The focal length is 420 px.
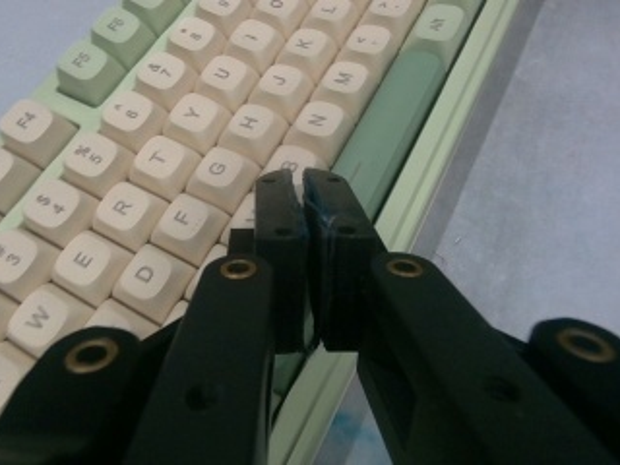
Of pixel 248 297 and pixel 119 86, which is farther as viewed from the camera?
pixel 119 86

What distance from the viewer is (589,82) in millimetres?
168

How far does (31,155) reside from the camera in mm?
126

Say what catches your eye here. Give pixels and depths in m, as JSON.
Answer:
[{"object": "green space bar", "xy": [392, 121], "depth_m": 0.131}]

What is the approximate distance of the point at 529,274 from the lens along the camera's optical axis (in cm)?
13.6

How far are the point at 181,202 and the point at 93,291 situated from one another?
3.4cm

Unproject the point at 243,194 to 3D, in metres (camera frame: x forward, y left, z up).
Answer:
(0.124, 0.020, 0.011)

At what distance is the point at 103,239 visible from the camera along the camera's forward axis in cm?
11.6

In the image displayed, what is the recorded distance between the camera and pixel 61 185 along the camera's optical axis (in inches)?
4.67

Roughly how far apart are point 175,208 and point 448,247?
3.45 inches

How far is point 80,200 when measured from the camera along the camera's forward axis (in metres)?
0.12

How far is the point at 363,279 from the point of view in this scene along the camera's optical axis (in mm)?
84

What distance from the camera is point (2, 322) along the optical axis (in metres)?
0.11

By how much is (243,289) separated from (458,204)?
10.0 centimetres

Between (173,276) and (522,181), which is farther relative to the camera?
(522,181)

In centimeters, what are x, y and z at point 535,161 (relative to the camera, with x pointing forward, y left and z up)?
(15.4, -7.9, 2.5)

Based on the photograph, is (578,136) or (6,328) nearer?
(6,328)
